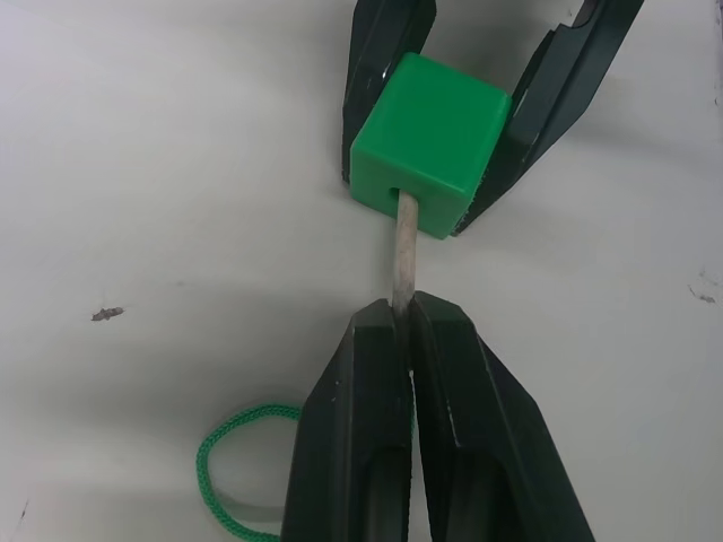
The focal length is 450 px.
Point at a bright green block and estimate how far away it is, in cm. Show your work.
Position in the image: (425, 141)
Endpoints: (392, 215), (458, 72)
Size in pixels = sqrt((458 - 392)^2 + (215 - 72)^2) = 157 px
Physical size: about 3.7 cm
Depth = focal length * physical size / size in pixels = 450 * 3.7 / 157 = 10.6 cm
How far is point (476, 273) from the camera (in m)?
0.117
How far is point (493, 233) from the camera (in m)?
0.121
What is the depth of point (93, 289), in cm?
11.2
